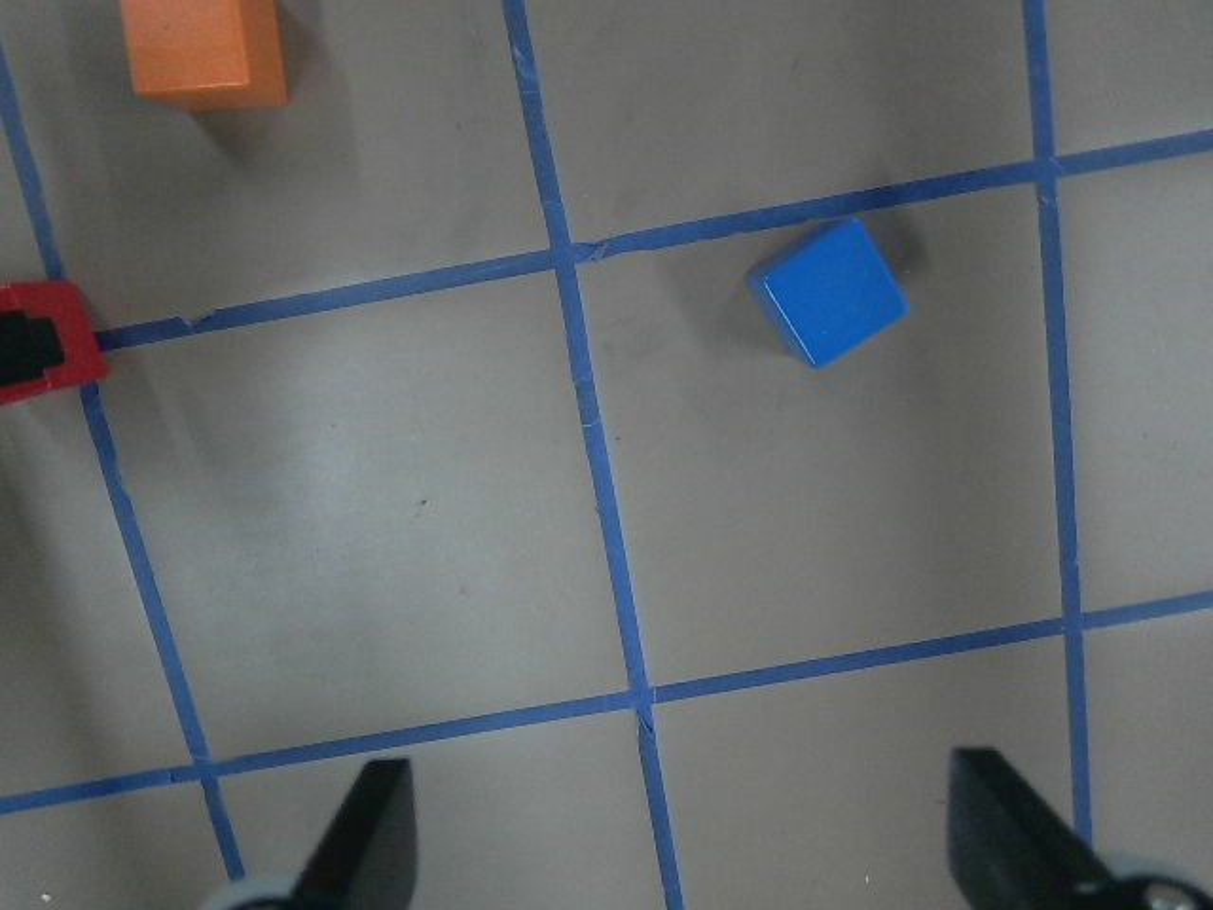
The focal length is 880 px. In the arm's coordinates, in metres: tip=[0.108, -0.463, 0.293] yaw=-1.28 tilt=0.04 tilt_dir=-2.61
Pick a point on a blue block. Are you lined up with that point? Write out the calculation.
Blue block: at (827, 292)
Spot straight below the gripper: (628, 478)
Gap right in the image ~ 0.087 m
Gap up in the image ~ 0.092 m
Image right, in the arm's axes = (cos(yaw), sin(yaw)) = (cos(-1.28), sin(-1.28)) = (0.287, -0.958)
Image up, in the arm's axes = (-sin(yaw), cos(yaw)) = (0.958, 0.287)
Move = gap right * image right + gap up * image up = 0.087 * (0.287, -0.958) + 0.092 * (0.958, 0.287) = (0.113, -0.057) m
Goal = tip + move = (0.108, -0.463) + (0.113, -0.057) = (0.221, -0.520) m
Length of the move = sqrt(0.113**2 + (-0.057)**2) = 0.127 m
Lined up (within 0.02 m)? 0.127 >= 0.02, so no
